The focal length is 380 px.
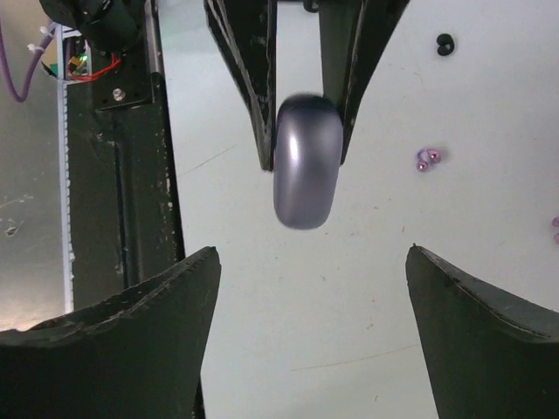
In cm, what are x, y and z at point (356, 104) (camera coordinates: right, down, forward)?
(3.3, -4.5, 15.7)

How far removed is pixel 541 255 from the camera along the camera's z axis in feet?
1.236

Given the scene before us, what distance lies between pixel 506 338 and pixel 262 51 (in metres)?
0.116

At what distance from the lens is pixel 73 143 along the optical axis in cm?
47.5

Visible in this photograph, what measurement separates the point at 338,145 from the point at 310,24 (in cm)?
39.0

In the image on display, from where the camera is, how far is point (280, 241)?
16.49 inches

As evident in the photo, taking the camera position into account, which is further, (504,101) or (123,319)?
(504,101)

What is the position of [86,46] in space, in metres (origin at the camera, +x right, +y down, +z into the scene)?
(-0.251, -0.213, 0.513)

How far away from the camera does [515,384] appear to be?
65 millimetres

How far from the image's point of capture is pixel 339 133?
15.1cm

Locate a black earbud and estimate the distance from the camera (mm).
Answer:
(444, 44), 443 mm

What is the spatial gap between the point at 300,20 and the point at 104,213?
0.337m

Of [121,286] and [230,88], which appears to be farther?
[230,88]

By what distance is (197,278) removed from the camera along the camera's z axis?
122mm

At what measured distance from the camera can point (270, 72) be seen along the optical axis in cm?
14.2

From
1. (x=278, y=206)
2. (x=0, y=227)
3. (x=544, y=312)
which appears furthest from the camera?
(x=0, y=227)

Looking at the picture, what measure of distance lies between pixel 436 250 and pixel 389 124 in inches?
6.16

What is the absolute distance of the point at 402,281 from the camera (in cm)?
39.1
